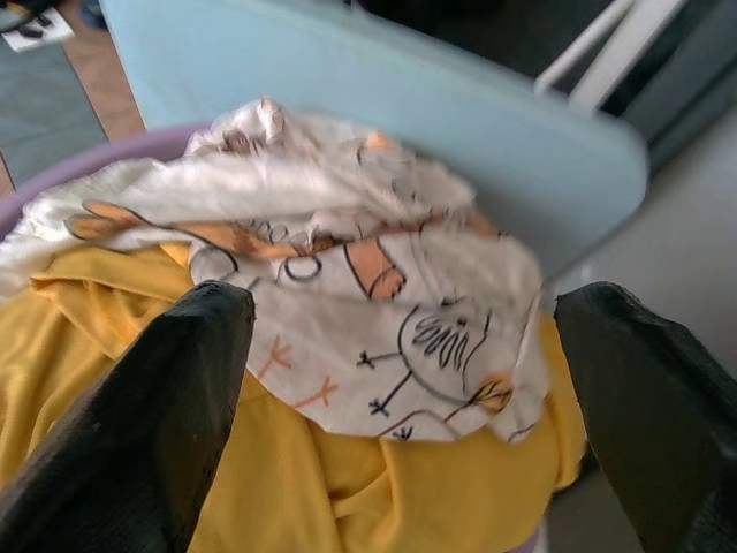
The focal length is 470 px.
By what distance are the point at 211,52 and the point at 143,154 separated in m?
0.074

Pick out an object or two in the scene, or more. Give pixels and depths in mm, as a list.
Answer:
- white patterned cloth [381,288]: 172 mm

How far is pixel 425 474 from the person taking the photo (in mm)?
160

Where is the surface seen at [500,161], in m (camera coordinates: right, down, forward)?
(0.076, -0.064, 0.275)

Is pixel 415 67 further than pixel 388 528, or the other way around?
pixel 415 67

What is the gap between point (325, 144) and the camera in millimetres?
256

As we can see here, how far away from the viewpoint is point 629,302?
0.290 feet

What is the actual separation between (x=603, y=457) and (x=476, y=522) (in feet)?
0.301

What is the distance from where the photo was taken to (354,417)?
154 mm

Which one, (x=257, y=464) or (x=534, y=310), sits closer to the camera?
(x=257, y=464)

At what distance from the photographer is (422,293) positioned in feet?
0.577

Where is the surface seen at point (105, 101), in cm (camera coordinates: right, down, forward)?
(-54.1, -34.4, 95.2)

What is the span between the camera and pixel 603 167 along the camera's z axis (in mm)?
266

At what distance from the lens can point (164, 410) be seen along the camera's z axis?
6.1 cm

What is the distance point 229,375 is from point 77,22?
1.248 m

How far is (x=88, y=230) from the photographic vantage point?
0.180m

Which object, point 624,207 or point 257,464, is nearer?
point 257,464

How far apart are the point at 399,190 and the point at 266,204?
6.2cm
